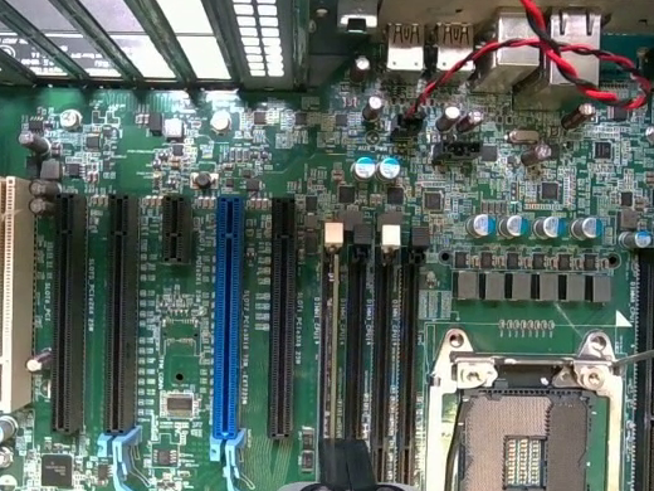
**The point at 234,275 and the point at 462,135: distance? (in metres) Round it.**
~0.10 m

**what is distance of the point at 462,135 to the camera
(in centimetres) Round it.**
~20 cm

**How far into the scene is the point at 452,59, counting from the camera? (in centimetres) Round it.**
~18 cm

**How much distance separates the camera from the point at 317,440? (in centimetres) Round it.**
~19 cm

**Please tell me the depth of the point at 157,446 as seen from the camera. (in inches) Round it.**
~7 in

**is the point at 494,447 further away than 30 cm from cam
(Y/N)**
N

